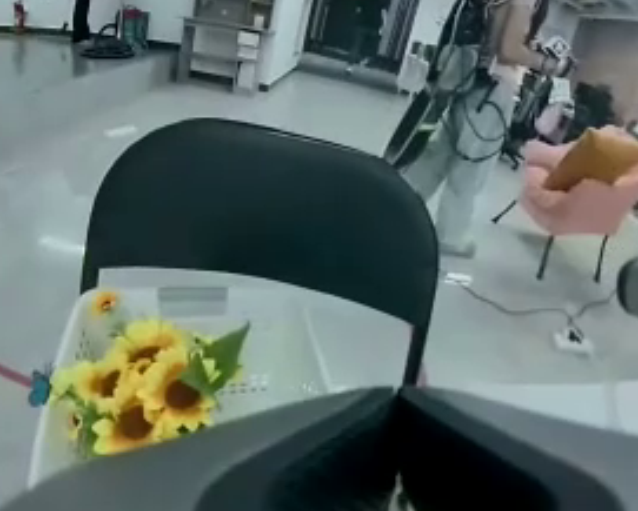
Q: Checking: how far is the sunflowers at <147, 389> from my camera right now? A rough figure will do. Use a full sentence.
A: Looking through the camera, the sunflowers at <147, 389> is about 1 ft away.
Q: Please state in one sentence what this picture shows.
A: The picture shows artificial-looking sunflowers in a white plastic basket in front of a black chair, with dark gripper jaws at the bottom edge and a room in the background.
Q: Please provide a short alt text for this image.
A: Yellow sunflowers in a white basket by a black chair, seen from above a gripper.
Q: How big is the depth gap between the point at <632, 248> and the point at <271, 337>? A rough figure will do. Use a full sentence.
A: Measured from the camera, the point at <632, 248> sits behind the point at <271, 337> by 6 ft.
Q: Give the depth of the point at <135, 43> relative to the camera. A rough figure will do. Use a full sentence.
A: In this image, the depth of the point at <135, 43> is roughly 11 ft.
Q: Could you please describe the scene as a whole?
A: A white basket holding yellow sunflowers with green leaves stands in front of a black chair, while the dark jaws of a gripper extend into view from below. Behind the chair is a room with a pale, glossy floor, where a person stands near a pink armchair with a mustard-coloured cushion. Shelving, a doorway and assorted equipment are visible further back.
